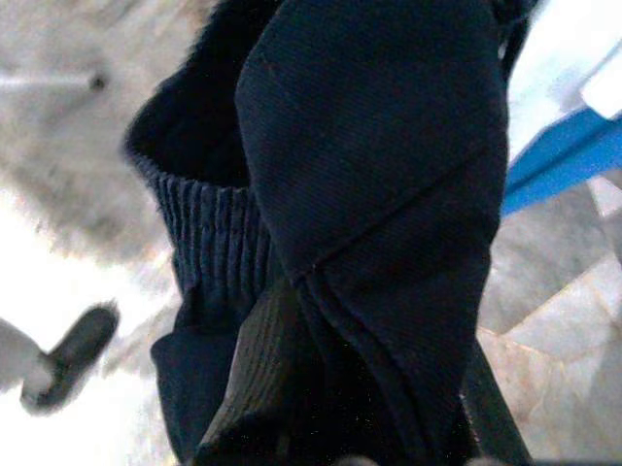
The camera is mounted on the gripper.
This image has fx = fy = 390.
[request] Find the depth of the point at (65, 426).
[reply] Roughly 63.1cm from the viewpoint.
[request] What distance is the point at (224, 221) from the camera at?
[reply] About 9.5cm from the camera.
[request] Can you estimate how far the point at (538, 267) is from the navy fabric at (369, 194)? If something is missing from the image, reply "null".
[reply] Roughly 88.1cm in a straight line.
